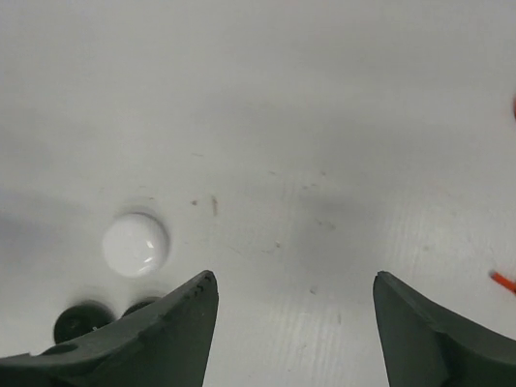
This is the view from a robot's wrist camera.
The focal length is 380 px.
> Could you tell me how far to the left or right the black discs is from the fingers, in centimetres?
16.9 cm to the left, roughly.
> Side offset from my fingertips to the white disc, in centimetres?
Looks like 11.9 cm to the left.
> How far is the black discs in front of your fingers, counting only the direction they point, in centimetres?
About 5.1 cm.
> What's the z-distance of the white disc from the camera, in centimetres?
Close to 27.8 cm.
